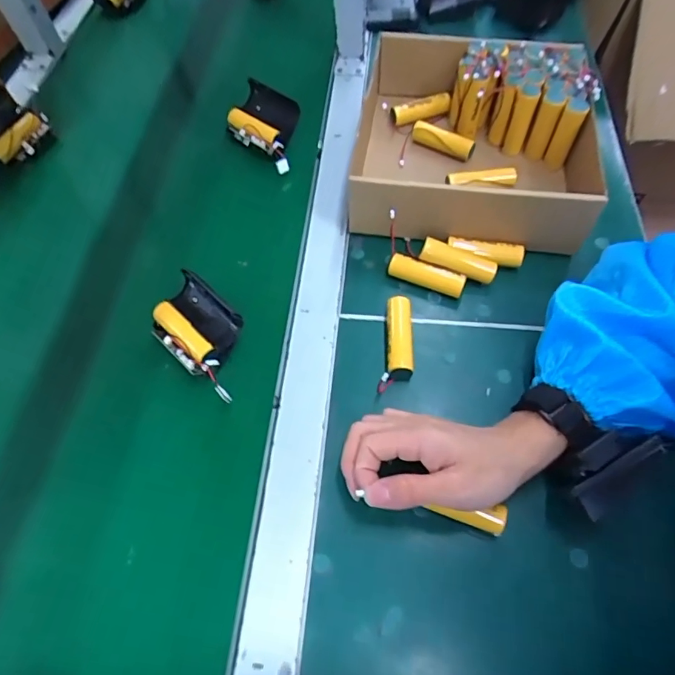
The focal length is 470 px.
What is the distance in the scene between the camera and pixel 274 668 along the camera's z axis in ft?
1.00

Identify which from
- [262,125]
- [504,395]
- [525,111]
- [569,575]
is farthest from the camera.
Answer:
[262,125]

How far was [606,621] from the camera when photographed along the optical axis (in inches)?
12.26

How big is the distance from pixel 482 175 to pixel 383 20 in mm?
344

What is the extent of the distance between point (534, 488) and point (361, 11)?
60.2 cm

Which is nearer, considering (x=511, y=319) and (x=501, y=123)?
(x=511, y=319)

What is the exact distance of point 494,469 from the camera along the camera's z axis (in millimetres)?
306

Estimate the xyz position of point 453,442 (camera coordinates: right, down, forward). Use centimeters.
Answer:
(7.6, 6.9, 30.7)

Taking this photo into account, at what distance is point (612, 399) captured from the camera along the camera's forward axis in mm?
327

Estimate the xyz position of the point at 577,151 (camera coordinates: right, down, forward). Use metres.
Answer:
(0.254, -0.197, 0.493)

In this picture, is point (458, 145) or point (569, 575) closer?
point (569, 575)

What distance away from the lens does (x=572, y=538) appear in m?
0.34

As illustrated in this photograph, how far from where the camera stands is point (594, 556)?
1.083ft

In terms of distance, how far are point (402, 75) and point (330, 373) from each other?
1.254ft

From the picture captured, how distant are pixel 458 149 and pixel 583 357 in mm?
300

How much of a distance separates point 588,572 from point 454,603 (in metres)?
0.10

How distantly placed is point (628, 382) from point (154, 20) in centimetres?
103.2

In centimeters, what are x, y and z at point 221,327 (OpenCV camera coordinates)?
(-10.2, -0.9, 40.9)

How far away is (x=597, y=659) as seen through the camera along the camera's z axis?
30.2 centimetres

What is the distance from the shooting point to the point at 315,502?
1.176 feet

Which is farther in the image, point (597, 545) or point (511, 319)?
point (511, 319)

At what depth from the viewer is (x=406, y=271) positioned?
44.3cm

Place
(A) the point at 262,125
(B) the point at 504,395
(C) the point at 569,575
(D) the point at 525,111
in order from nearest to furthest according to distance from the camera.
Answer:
(C) the point at 569,575 → (B) the point at 504,395 → (D) the point at 525,111 → (A) the point at 262,125
